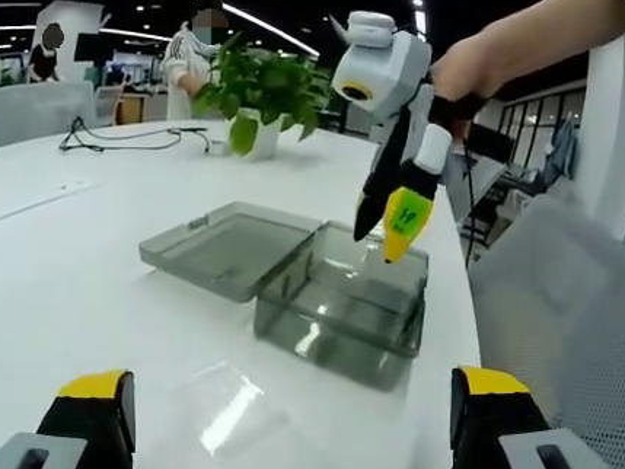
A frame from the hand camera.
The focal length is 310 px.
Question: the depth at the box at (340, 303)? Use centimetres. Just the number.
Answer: 28.3

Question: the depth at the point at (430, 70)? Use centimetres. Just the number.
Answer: 22.2

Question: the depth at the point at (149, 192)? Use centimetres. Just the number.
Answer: 43.0

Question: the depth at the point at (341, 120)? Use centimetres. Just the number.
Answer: 208.9

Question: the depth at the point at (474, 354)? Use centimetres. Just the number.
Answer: 24.7

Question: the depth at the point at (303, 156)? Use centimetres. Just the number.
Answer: 91.4

